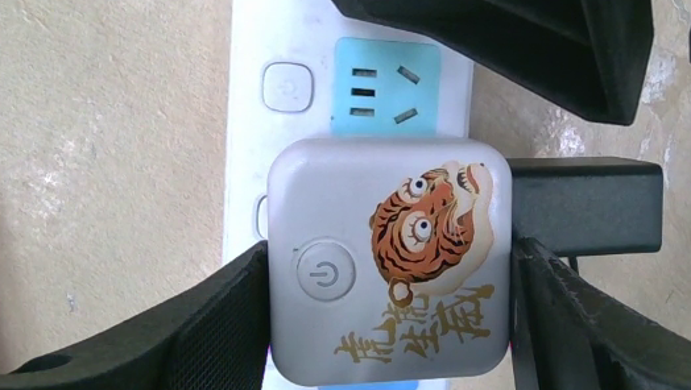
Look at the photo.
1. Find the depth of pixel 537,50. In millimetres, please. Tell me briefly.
The camera sees pixel 537,50 at a depth of 107 millimetres.
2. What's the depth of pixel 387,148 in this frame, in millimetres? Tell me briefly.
From the lens, pixel 387,148 is about 127 millimetres away.
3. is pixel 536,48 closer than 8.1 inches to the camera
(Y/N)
Y
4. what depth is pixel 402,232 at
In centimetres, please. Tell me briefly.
The camera sees pixel 402,232 at a depth of 12.7 centimetres.
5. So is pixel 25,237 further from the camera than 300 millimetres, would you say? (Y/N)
N
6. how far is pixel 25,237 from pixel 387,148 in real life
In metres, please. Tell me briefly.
In the real scene, pixel 387,148 and pixel 25,237 are separated by 0.153 metres, point to point.
